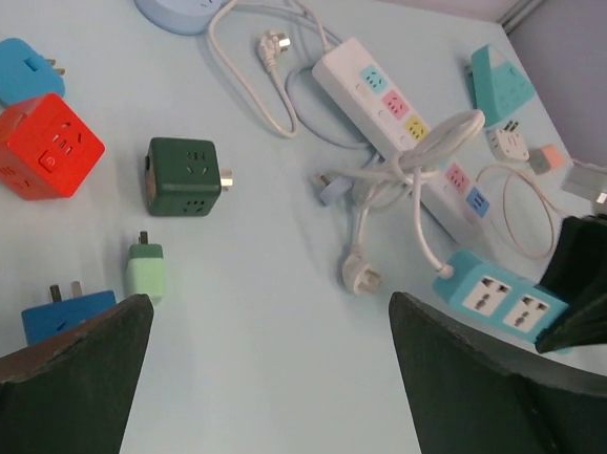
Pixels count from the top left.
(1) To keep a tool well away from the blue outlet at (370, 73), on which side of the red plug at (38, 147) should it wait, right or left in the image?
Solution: left
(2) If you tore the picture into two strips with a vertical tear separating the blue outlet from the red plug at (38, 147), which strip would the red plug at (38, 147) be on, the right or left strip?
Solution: left
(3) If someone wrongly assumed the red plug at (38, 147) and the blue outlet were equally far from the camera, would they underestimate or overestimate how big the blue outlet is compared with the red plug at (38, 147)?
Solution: underestimate
